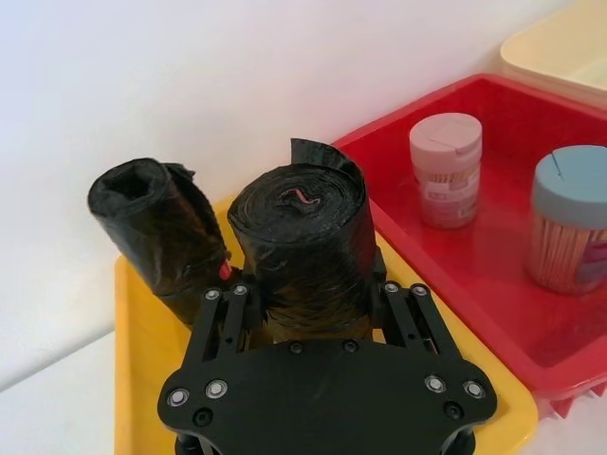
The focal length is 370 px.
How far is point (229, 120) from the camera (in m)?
0.286
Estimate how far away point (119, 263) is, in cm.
28.1
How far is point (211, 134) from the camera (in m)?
0.284
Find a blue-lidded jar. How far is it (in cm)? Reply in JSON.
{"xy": [569, 232], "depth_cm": 20.5}
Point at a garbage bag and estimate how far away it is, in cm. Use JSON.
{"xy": [303, 238], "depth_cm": 13.1}
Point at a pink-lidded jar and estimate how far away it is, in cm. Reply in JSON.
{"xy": [445, 171], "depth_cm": 26.2}
